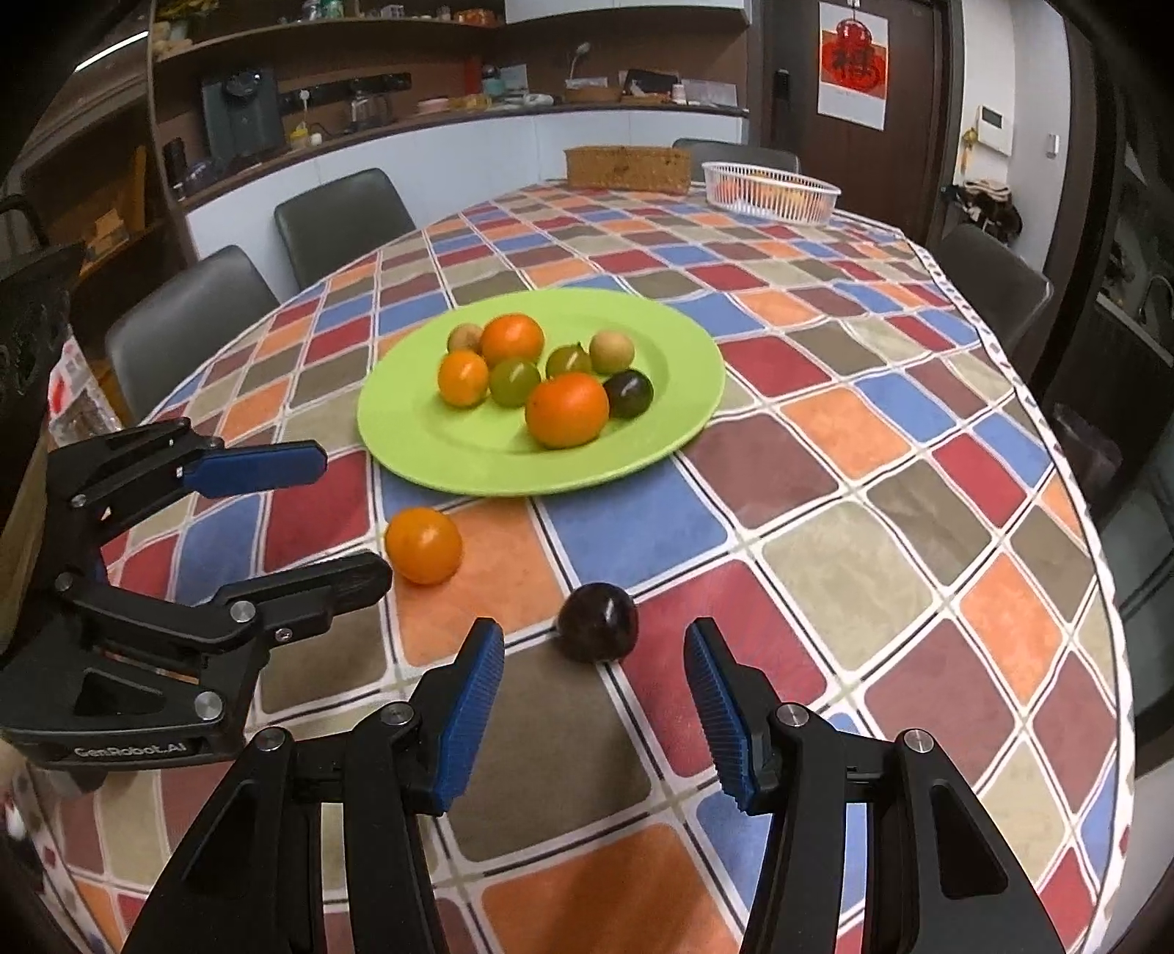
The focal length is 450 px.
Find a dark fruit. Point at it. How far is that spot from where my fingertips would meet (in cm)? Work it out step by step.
Where the fingertips would meet: at (597, 630), depth ~ 12.9 cm
Dark fruit: at (596, 624), depth ~ 14.6 cm
Ahead = object depth - fingertip depth = 14.6 - 12.9 = 1.7 cm
Right of the fingertips ~ 0.0 cm
Down from the fingertips ~ 0.2 cm
Total distance = sqrt(ahead**2 + right**2 + down**2) = sqrt(1.7**2 + 0.0**2 + 0.2**2) = 1.7 cm
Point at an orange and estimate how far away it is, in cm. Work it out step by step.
Pixel: (569, 405)
Edge pixels: (526, 423), (606, 398)
Size in pixels = sqrt((606 - 526)**2 + (423 - 398)**2) = 84 px
Actual size ~ 4.0 cm
Depth = focal length * actual size / size in pixels = 450 * 4.0 / 84 = 21.4 cm
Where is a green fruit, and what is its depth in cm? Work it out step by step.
Pixel: (511, 379)
Edge pixels: (497, 402), (526, 361)
Size in pixels = sqrt((526 - 497)**2 + (402 - 361)**2) = 50 px
Actual size ~ 2.8 cm
Depth = focal length * actual size / size in pixels = 450 * 2.8 / 50 = 25.2 cm
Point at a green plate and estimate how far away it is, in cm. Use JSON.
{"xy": [483, 452], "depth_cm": 22.1}
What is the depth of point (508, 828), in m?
0.118
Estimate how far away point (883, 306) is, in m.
0.375
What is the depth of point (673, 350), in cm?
26.9
